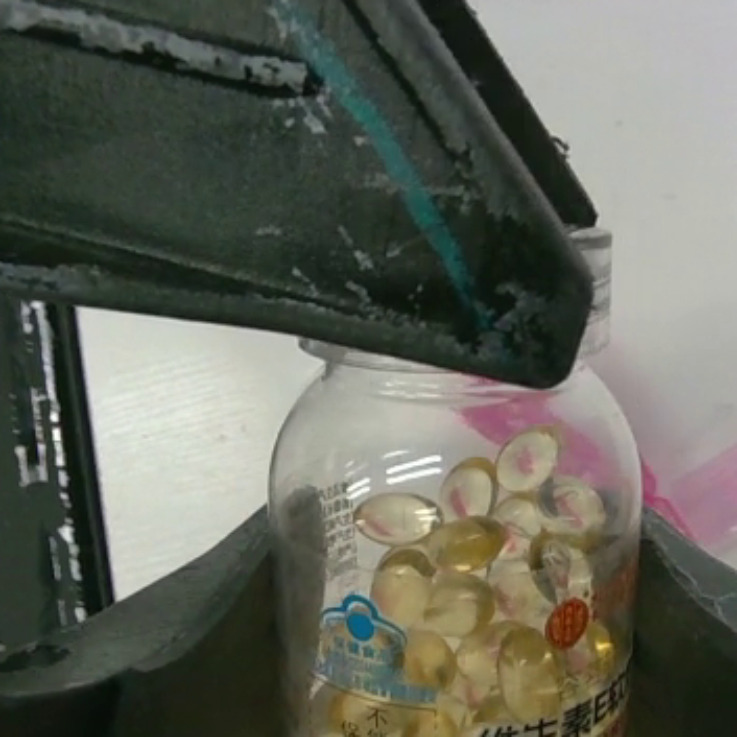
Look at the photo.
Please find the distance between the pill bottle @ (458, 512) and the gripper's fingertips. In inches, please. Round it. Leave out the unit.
2
